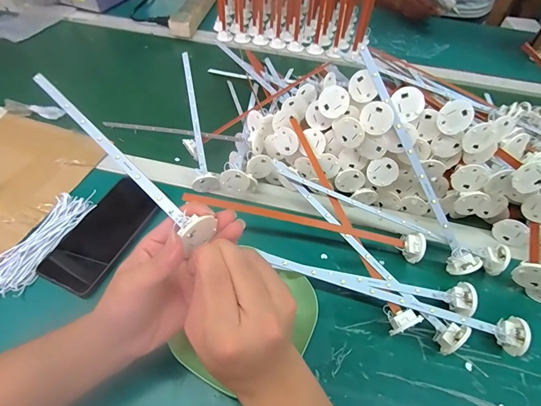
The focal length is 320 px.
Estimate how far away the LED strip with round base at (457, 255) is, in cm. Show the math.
Edges: (360, 52), (476, 270)
Actual size ≈ 29.7 cm
Size in pixels = √((476 - 360)² + (270 - 52)²) = 247 px
Depth = focal length × actual size / size in pixels = 320 × 29.7 / 247 = 38.5 cm
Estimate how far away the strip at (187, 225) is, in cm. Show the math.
Edges: (38, 72), (192, 250)
Actual size ≈ 22.6 cm
Size in pixels = √((192 - 38)² + (250 - 72)²) = 235 px
Depth = focal length × actual size / size in pixels = 320 × 22.6 / 235 = 30.8 cm
